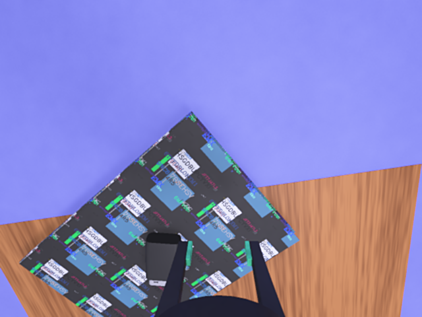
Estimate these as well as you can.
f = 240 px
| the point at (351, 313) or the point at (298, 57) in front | the point at (298, 57) |
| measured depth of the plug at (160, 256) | 186 mm |
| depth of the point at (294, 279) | 226 mm |
